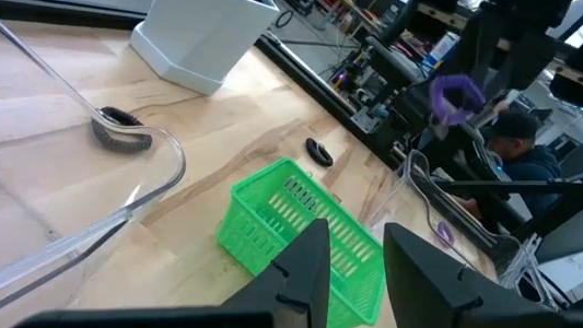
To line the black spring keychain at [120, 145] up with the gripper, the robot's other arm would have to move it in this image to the right.
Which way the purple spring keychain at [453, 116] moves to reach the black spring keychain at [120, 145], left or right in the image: left.
